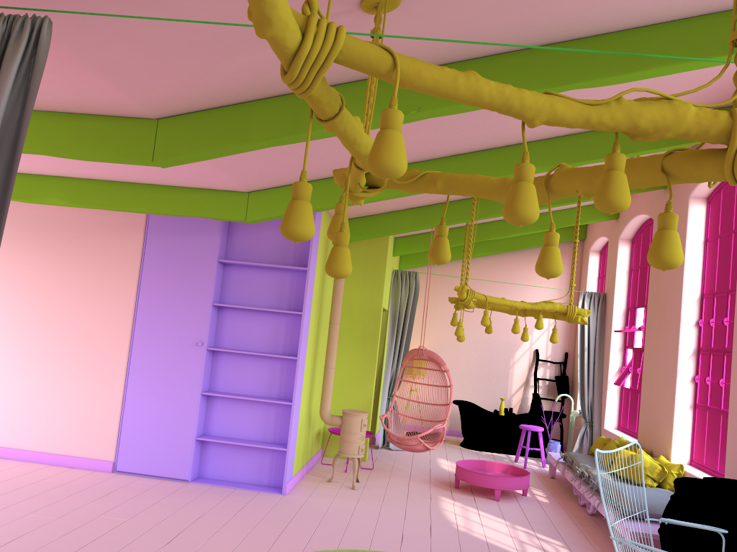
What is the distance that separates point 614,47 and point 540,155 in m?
2.03

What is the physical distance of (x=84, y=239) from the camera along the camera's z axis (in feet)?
22.8

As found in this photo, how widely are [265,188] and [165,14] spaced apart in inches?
123

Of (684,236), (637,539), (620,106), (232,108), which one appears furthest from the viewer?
(684,236)

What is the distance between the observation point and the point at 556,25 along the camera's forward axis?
3.56m

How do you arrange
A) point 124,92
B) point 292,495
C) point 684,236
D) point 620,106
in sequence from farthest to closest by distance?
point 684,236 > point 292,495 > point 124,92 > point 620,106

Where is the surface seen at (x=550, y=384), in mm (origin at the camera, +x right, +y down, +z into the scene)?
(3314, 1841, 11640)

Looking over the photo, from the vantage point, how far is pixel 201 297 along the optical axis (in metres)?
6.75

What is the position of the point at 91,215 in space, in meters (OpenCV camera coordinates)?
(-3.02, -0.74, 6.97)

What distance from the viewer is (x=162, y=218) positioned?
6.86m

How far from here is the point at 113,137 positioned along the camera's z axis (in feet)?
13.1

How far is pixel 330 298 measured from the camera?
823 cm

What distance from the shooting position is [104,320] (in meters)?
6.85

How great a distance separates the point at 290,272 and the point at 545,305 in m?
2.87

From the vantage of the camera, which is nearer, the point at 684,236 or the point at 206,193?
the point at 206,193

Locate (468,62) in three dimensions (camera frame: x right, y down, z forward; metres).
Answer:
(0.60, -1.32, 3.82)

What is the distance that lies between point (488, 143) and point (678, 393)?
351 cm

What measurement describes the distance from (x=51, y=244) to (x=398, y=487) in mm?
4735

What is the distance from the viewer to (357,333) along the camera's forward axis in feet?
28.8

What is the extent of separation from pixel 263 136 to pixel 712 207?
17.2 feet

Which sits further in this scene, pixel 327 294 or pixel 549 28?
pixel 327 294

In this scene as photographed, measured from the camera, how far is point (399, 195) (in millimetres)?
5902

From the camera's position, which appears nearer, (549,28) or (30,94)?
(30,94)
